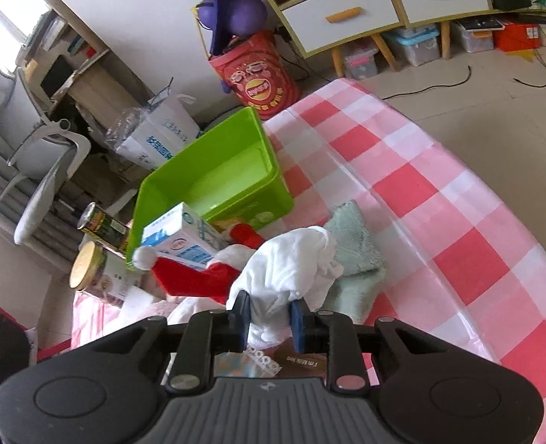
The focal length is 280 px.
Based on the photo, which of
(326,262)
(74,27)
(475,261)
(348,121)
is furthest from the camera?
(74,27)

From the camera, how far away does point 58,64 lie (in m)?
1.115

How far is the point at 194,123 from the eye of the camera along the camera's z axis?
1.198 m

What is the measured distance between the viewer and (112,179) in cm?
169.6

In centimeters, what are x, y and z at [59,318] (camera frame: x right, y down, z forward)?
(-125.7, 55.5, 124.0)

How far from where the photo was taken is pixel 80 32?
91.0 cm

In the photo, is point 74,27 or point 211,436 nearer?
point 211,436

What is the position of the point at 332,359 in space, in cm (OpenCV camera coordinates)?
(1.6, 3.5, 6.6)

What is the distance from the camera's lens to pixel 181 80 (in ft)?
4.022

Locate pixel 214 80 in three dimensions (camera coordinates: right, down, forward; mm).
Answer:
(-277, -688, 1229)

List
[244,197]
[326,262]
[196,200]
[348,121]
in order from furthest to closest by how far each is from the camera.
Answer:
[196,200]
[348,121]
[244,197]
[326,262]

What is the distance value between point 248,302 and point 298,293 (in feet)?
0.073

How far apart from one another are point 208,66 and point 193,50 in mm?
111

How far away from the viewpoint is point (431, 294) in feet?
0.678

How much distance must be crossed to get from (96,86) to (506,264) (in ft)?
5.128

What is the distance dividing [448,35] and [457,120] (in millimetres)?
421

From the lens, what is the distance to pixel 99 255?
358 millimetres

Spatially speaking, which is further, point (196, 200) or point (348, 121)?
point (196, 200)

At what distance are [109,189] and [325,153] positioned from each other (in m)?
1.754

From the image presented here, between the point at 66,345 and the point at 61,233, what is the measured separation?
0.768 metres

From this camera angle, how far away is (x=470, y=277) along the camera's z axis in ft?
0.638

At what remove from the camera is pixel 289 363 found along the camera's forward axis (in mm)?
226

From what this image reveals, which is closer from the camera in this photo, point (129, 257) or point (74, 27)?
point (129, 257)
